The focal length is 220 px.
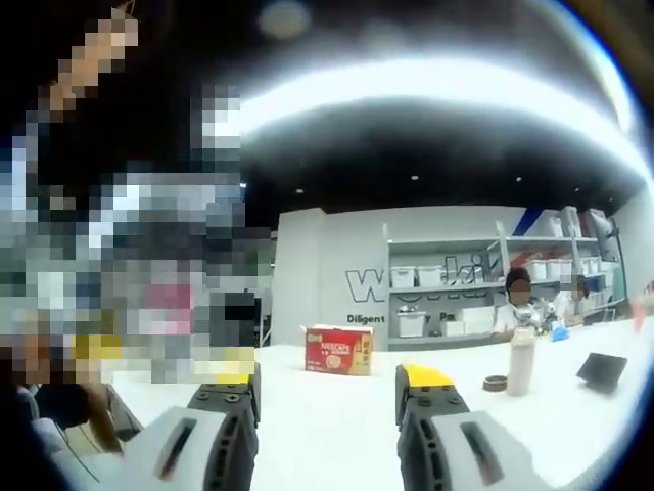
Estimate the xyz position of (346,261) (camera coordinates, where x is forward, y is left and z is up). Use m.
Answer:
(3.210, -0.280, 0.052)

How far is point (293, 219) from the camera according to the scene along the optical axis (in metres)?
3.390

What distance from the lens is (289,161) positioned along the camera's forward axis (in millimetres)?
2411

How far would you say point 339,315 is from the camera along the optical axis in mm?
3060

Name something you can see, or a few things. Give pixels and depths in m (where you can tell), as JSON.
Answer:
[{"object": "dark tablet", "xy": [600, 369]}, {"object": "bottle", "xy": [522, 361]}, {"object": "box", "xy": [338, 350], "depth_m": 0.738}]

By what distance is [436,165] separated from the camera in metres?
2.274

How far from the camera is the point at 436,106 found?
1491mm

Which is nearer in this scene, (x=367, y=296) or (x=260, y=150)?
(x=260, y=150)

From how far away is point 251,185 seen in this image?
111.25 inches

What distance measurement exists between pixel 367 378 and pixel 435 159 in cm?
255.0

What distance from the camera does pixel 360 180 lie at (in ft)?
8.949

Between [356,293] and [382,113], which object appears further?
[356,293]

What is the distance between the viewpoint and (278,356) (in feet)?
3.340

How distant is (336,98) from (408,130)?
903 mm

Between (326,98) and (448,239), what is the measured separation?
201.8cm

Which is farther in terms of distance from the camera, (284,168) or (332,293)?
(332,293)

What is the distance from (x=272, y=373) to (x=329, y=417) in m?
0.383

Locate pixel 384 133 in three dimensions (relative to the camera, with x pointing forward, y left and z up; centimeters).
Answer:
(194.5, -60.3, 139.9)
